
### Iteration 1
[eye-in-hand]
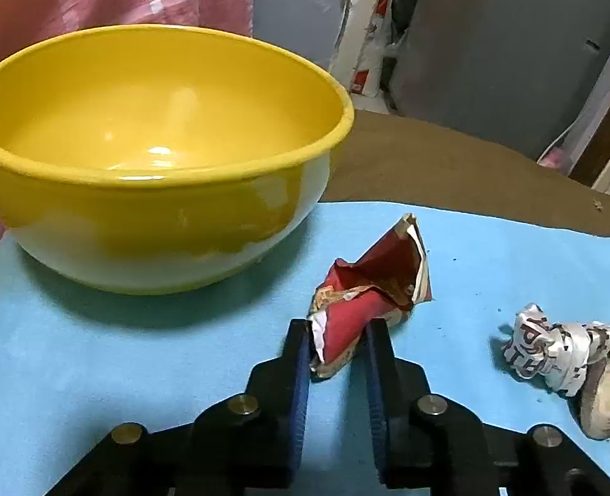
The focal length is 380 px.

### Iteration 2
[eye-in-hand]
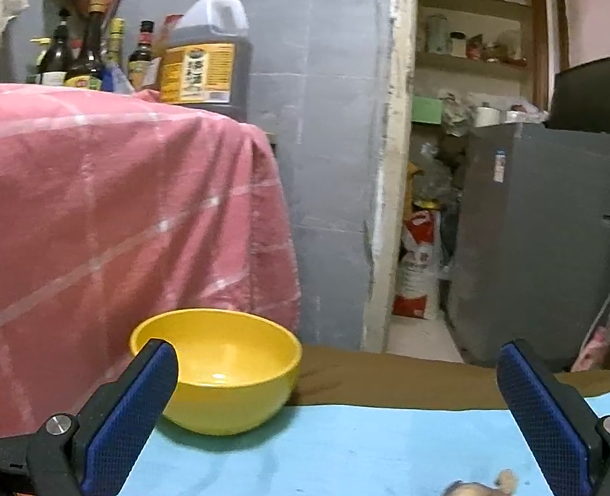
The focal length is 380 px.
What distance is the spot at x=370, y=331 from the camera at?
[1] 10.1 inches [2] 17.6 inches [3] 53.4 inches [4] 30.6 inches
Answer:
[4]
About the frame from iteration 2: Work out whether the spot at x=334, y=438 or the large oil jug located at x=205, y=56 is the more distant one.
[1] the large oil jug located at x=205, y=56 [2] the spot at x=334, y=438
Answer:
[1]
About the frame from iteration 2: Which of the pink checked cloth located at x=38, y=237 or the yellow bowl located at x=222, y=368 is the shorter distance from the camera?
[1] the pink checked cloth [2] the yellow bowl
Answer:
[1]
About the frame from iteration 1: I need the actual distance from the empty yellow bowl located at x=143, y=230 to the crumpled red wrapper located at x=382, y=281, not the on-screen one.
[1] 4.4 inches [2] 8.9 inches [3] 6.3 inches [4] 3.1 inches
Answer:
[4]
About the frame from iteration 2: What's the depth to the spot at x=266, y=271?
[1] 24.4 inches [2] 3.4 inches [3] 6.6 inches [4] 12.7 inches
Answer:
[1]
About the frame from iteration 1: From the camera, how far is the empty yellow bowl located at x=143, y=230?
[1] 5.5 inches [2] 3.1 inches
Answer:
[2]
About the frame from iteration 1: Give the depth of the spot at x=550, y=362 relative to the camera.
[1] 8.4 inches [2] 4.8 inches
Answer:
[2]
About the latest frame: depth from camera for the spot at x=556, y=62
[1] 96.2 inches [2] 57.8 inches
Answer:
[2]
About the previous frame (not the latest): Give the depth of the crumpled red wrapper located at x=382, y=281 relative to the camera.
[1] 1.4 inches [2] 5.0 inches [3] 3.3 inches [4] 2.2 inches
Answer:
[2]
